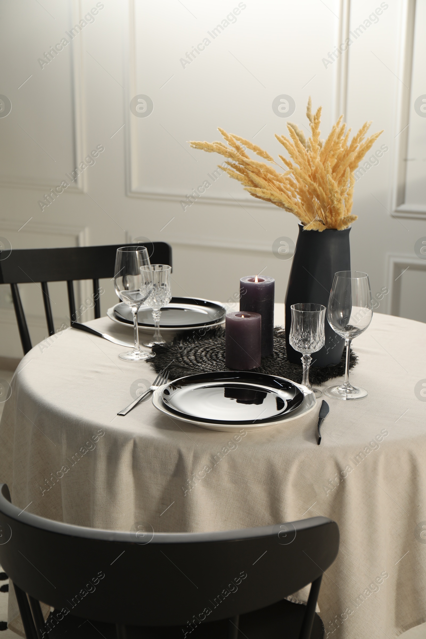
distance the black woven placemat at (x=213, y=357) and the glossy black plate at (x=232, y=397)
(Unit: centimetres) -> 21.9 centimetres
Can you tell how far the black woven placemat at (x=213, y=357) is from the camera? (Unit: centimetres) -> 171.4 centimetres
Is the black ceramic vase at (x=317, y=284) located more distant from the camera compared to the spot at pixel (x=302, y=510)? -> Yes
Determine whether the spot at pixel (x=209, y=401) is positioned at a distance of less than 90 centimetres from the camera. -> No
